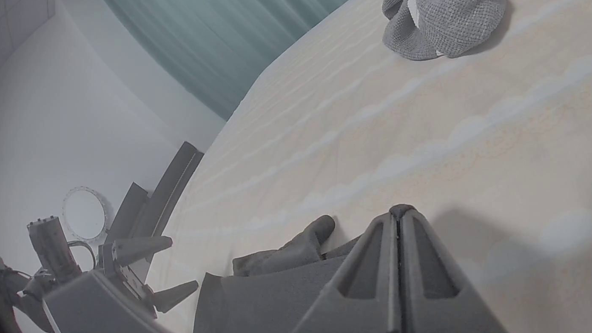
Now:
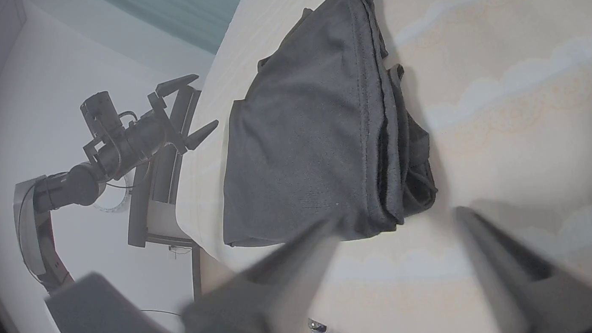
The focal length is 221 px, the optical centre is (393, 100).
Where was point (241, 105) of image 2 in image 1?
[213, 282]
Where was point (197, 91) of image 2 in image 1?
[197, 156]
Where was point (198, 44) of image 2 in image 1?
[211, 106]
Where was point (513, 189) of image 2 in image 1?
out of view
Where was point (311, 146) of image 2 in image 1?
out of view
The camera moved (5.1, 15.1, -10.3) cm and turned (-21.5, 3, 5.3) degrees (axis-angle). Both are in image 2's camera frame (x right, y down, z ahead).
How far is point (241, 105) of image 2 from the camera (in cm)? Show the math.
Match in image 1: (213, 282)
Lens distortion: too large to triangulate
Estimated depth ≈ 32.9 cm
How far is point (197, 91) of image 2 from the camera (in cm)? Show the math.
Match in image 1: (197, 156)
Lens distortion: too large to triangulate
Estimated depth ≈ 186.3 cm
